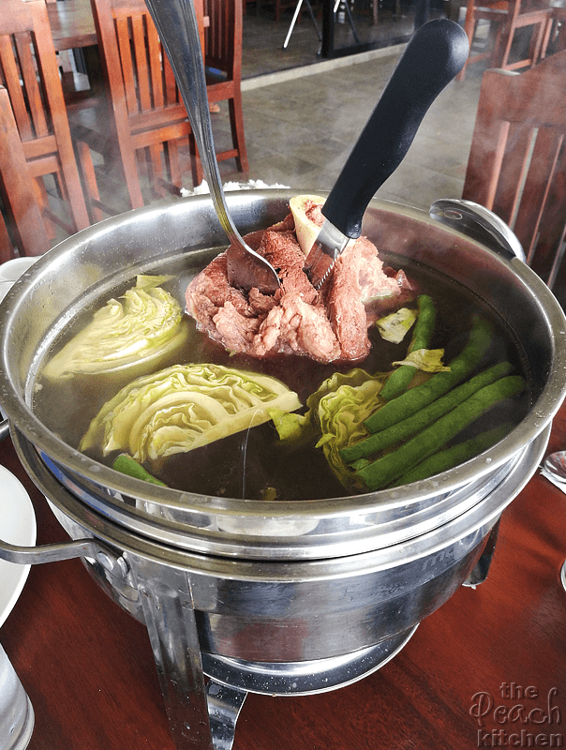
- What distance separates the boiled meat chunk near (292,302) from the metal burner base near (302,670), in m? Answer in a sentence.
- From the boiled meat chunk near (292,302) to the metal burner base near (302,670) it is 0.218 meters.
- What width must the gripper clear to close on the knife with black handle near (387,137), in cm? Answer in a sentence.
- The knife with black handle near (387,137) is roughly 2.4 centimeters across.
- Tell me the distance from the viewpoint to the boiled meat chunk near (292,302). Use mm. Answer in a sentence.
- The distance from the camera to the boiled meat chunk near (292,302) is 503 millimeters.
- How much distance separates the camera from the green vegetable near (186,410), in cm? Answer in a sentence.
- In camera coordinates, the green vegetable near (186,410) has a depth of 45.4 centimeters.
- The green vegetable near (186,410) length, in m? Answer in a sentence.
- Based on the photo, the length of the green vegetable near (186,410) is estimated at 0.121 meters.
